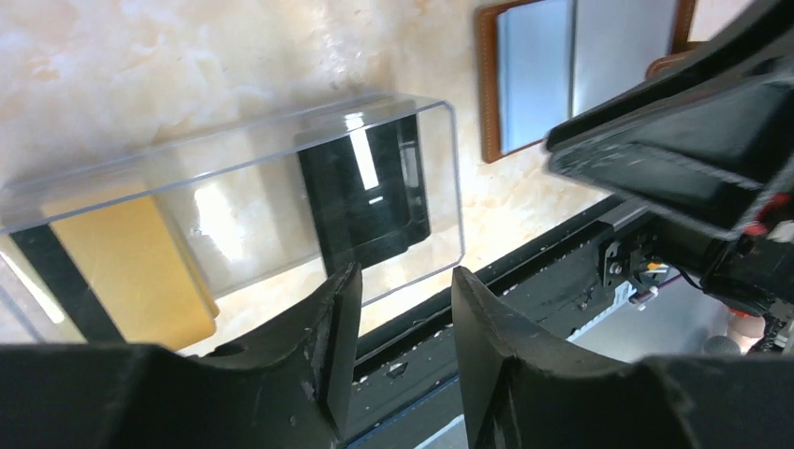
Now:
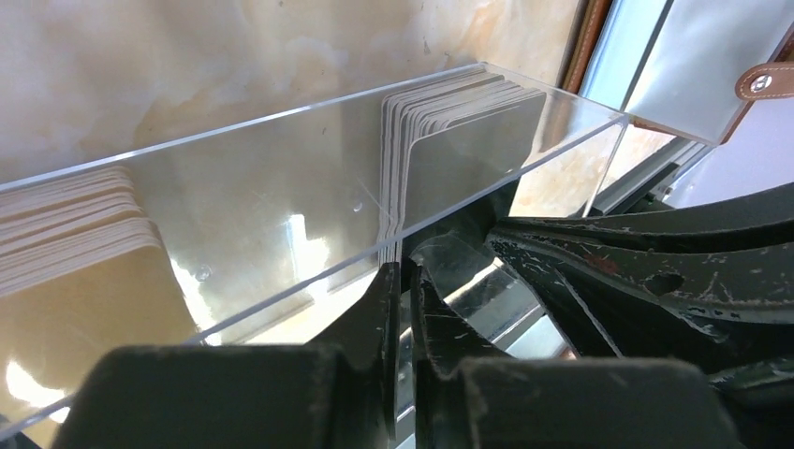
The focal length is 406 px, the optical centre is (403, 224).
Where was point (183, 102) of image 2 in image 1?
[176, 124]
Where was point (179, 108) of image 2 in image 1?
[174, 128]
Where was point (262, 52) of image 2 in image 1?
[218, 96]
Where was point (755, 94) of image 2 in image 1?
hidden
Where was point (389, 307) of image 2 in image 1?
on the gripper
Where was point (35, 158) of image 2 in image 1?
[107, 153]
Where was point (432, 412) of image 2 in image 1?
on the gripper
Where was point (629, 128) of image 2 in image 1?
hidden
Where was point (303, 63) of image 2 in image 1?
[244, 100]
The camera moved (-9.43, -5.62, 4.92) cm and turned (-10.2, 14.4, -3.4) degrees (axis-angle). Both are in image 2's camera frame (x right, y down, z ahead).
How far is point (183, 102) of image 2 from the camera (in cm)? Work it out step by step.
Same point in image 1: (176, 124)
Lens distortion: small
Corrected for the turn = (176, 124) rotated by (10.2, -14.4, 3.4) degrees = (1, -10)
Parallax in x = 1 - 183 = -182 px
Pixels from centre = 1 - 403 = -402 px
Depth = (focal length × move right - pixels from centre × move ahead) / parallax = (406 × (-9.43) - (-402) × 4.92) / (-182) = (-3828.58 - (-1977.84)) / (-182) = -1850.74 / (-182) = 10.2 cm
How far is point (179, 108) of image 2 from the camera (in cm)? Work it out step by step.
Same point in image 1: (174, 128)
Lens distortion: small
Corrected for the turn = (174, 128) rotated by (10.2, -14.4, 3.4) degrees = (-2, -5)
Parallax in x = -2 - 179 = -181 px
Pixels from centre = -2 - 403 = -405 px
Depth = (focal length × move right - pixels from centre × move ahead) / parallax = (406 × (-9.43) - (-405) × 4.92) / (-181) = (-3828.58 - (-1992.6)) / (-181) = -1835.98 / (-181) = 10.1 cm
